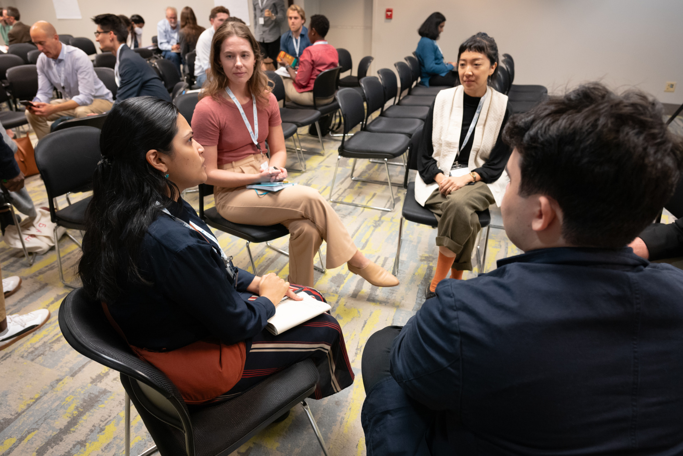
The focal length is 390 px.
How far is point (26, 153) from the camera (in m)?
3.543
